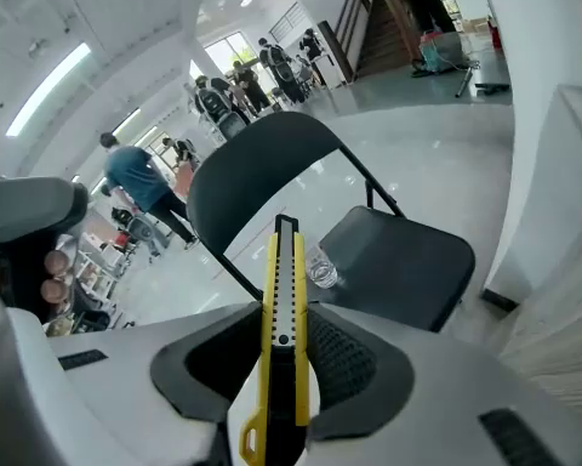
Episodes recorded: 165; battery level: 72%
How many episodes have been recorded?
165 episodes have been recorded.
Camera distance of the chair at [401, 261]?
0.40m
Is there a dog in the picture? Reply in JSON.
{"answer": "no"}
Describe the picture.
A gripper holds a yellow and black utility knife in front of a black folding chair with a clear cup on its seat, while people stand in a bright indoor space behind.
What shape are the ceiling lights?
Long and straight
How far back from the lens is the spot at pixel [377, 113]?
1.37m
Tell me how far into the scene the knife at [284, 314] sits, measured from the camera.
0.11m
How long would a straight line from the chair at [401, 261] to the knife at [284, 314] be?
0.39m
